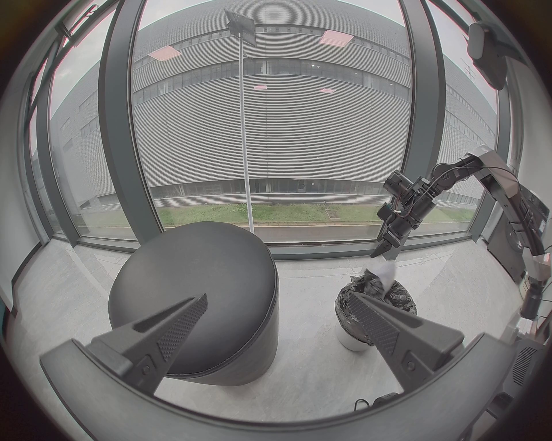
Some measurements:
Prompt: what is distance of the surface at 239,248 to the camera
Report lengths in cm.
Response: 27.0 cm

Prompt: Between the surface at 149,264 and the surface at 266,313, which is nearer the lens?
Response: the surface at 266,313

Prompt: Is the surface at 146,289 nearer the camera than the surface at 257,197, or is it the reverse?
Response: the surface at 146,289

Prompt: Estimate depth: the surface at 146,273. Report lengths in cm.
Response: 20.4 cm

